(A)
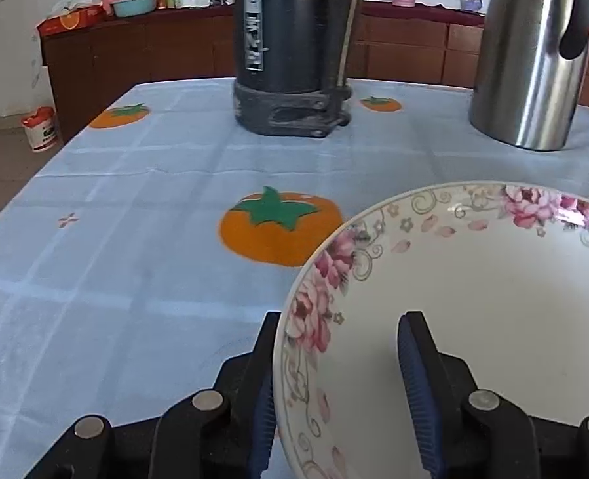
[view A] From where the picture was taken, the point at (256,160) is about 37.0 centimeters away.
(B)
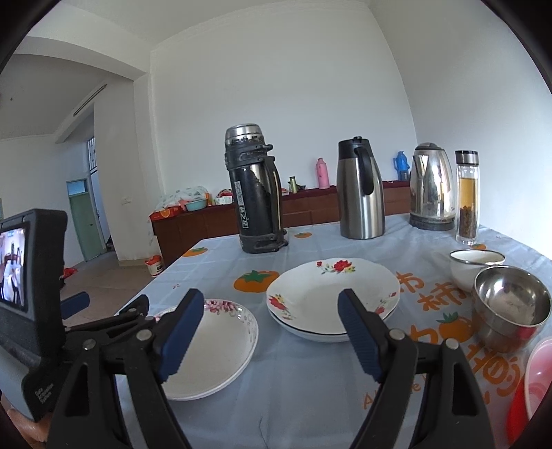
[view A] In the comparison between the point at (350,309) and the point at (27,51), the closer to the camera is the point at (350,309).
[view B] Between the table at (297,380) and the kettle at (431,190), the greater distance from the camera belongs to the kettle.
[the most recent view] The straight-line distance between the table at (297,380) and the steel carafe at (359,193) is 44.5 centimeters.
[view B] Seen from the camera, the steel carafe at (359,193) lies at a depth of 48.6 centimeters.
